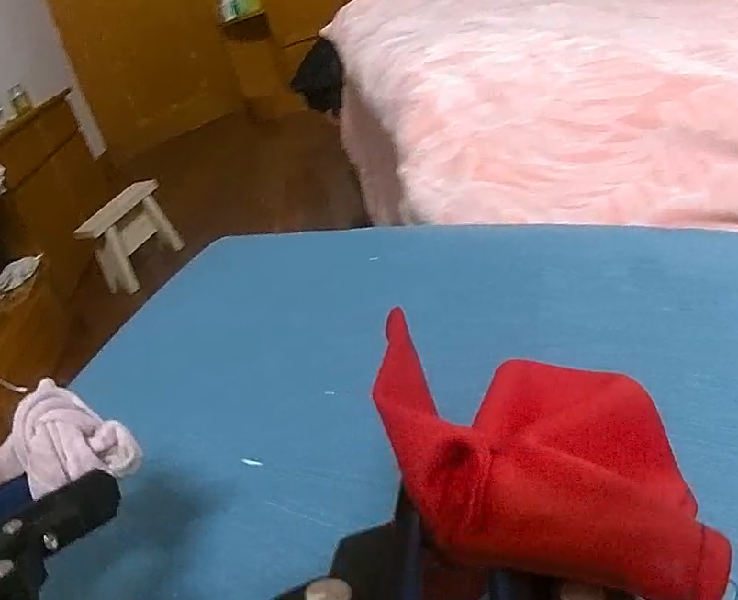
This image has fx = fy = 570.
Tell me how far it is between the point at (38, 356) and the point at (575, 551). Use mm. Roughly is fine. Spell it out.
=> One thousand six hundred six millimetres.
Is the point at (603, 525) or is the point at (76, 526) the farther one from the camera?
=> The point at (76, 526).
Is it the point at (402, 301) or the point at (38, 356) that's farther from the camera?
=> The point at (38, 356).
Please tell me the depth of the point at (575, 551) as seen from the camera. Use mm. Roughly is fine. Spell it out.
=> Sixty-nine millimetres.
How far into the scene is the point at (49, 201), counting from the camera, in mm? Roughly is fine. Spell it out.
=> One thousand six hundred eighty-eight millimetres.
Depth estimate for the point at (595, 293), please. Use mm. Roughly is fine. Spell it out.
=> Three hundred twelve millimetres.
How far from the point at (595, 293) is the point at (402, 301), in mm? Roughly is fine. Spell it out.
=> One hundred twenty-one millimetres.
